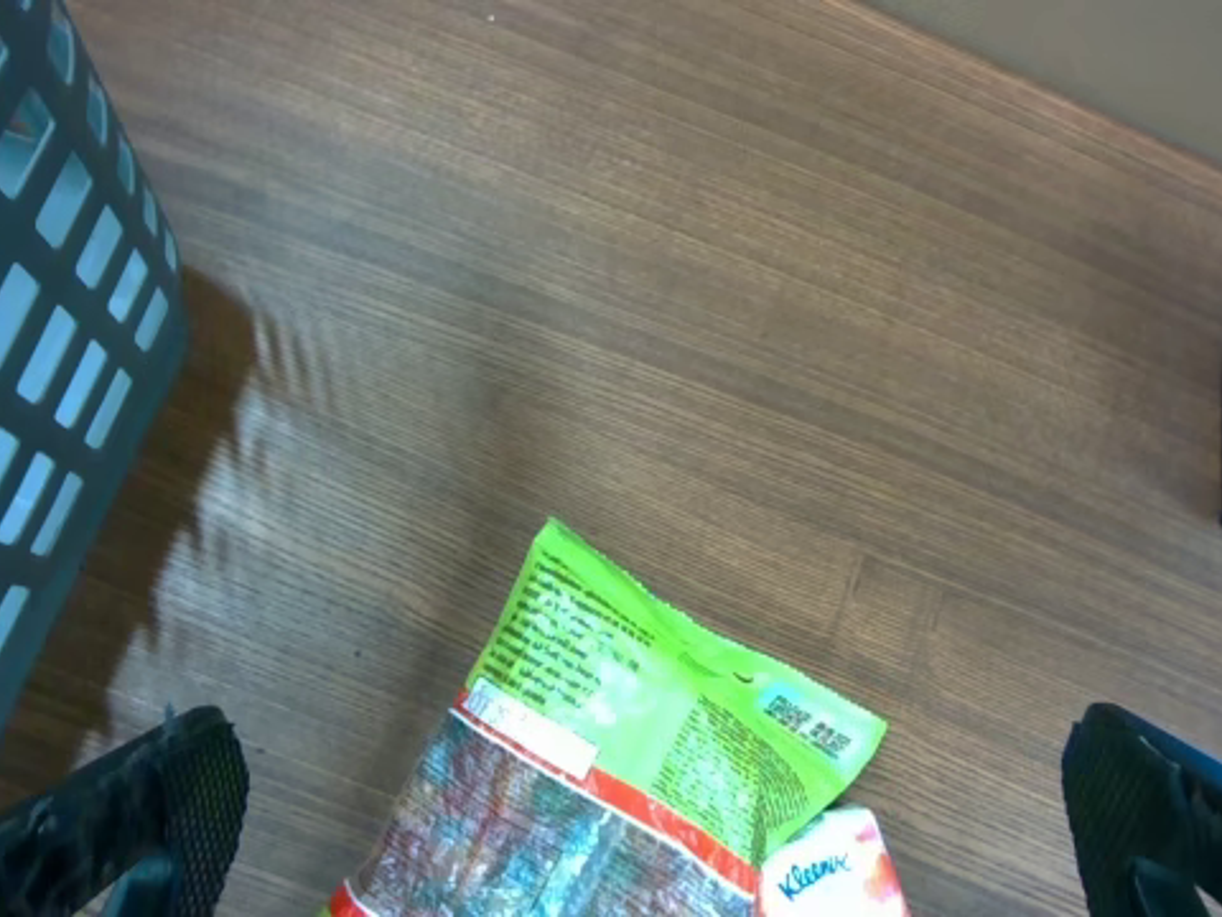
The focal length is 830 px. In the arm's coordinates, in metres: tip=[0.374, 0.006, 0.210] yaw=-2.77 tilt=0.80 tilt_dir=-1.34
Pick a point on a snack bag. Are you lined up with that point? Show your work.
Snack bag: at (642, 752)
Where the gripper would land if lowered vertically: (570, 748)
Offset right in the picture ≈ 0.024 m
Offset up in the picture ≈ -0.001 m
Picture right, in the arm's axes = (cos(yaw), sin(yaw)) = (cos(-2.77), sin(-2.77)) = (-0.932, -0.363)
Picture up, in the arm's axes = (-sin(yaw), cos(yaw)) = (0.363, -0.932)
Move = offset right * picture right + offset up * picture up = 0.024 * (-0.932, -0.363) + (-0.001) * (0.363, -0.932) = (-0.023, -0.008) m
New position = tip + move = (0.374, 0.006) + (-0.023, -0.008) = (0.351, -0.002) m
Distance to move = sqrt((-0.023)^2 + (-0.008)^2) = 0.024 m
Lined up (within 0.02 m)? 0.024 >= 0.02, so no
